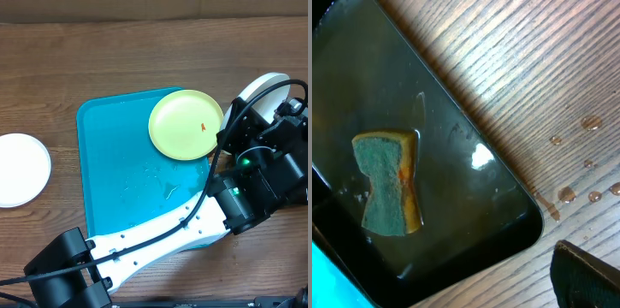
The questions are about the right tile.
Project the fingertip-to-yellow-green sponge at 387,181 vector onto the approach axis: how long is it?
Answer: 13.8 centimetres
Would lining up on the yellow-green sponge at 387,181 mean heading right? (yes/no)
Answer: No
